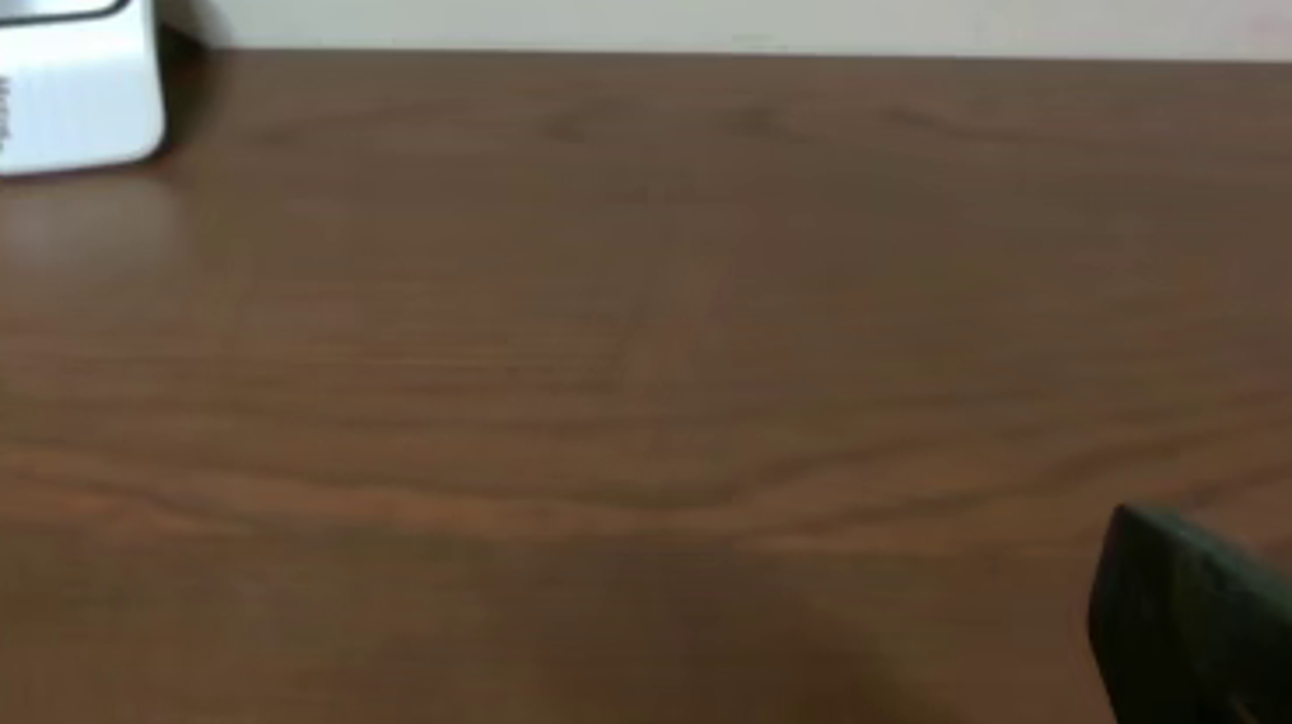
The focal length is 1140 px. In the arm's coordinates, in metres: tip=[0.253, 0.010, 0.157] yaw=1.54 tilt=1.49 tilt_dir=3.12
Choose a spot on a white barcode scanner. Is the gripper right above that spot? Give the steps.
White barcode scanner: pixel (54, 33)
Spot straight below the gripper: below the picture
Gap right in the picture ≈ -0.190 m
Gap up in the picture ≈ 0.379 m
Picture right, in the arm's axes = (cos(yaw), sin(yaw)) = (cos(1.54), sin(1.54)) = (0.031, 1.000)
Picture up, in the arm's axes = (-sin(yaw), cos(yaw)) = (-1.000, 0.031)
Move = gap right × picture right + gap up × picture up = -0.190 × (0.031, 1.000) + 0.379 × (-1.000, 0.031) = (-0.385, -0.178) m
Goal = tip + move = (0.253, 0.010) + (-0.385, -0.178) = (-0.132, -0.168) m
Length of the move = √((-0.385)² + (-0.178)²) = 0.424 m
Lined up (within 0.02 m)? 0.424 ≥ 0.02, so no
